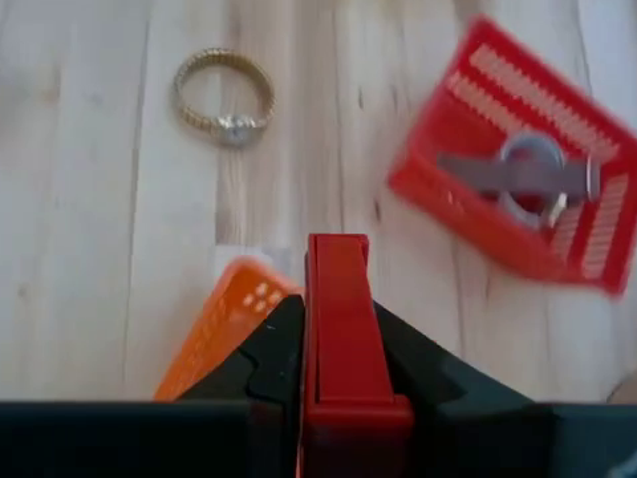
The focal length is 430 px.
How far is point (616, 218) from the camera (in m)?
0.28
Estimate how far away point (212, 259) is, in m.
0.24
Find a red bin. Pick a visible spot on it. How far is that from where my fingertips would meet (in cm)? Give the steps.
Where the fingertips would meet: pixel (328, 314), depth ≈ 10.9 cm
Red bin: pixel (502, 97), depth ≈ 29.1 cm
Forward = object depth - fingertip depth = 29.1 - 10.9 = 18.2 cm
Right of the fingertips ≈ 13.6 cm
Down from the fingertips ≈ -11.5 cm
Distance = √(forward² + right² + down²) = √(18.2² + 13.6² + (-11.5)²) = 25.5 cm
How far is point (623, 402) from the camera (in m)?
0.29
